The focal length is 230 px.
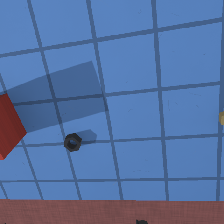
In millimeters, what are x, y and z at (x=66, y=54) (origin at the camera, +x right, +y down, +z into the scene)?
(-40, -51, 206)

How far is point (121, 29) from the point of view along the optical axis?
0.631 ft

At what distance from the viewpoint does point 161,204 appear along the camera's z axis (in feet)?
0.872

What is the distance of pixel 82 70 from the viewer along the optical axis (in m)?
0.211

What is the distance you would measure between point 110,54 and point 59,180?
0.516ft

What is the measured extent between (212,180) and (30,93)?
7.91 inches

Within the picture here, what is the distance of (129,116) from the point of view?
0.737 feet

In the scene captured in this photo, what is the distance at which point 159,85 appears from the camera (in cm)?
20.9

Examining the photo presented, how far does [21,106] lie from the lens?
0.234 m

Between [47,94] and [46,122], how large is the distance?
0.031 metres

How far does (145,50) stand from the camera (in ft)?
0.648

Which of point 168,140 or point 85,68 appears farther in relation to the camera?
point 168,140

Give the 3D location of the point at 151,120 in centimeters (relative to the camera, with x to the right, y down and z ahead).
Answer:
(3.6, 0.8, 22.4)

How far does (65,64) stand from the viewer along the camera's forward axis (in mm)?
210

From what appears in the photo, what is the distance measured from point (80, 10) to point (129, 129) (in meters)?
0.116
